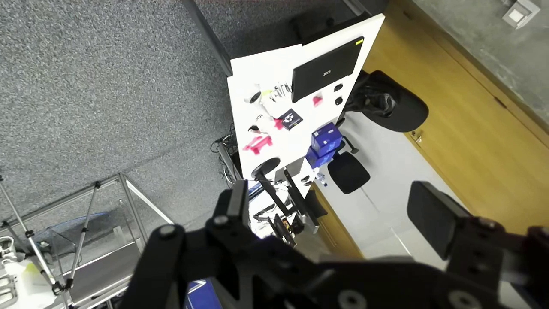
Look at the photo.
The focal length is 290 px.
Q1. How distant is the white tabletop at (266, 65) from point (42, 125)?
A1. approx. 1.47 m

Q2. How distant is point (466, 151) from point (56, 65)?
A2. approx. 2.90 m

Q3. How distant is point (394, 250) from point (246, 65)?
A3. approx. 4.25 m

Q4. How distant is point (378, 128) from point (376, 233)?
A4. approx. 1.99 m

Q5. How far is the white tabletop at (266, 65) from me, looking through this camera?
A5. approx. 1.14 m

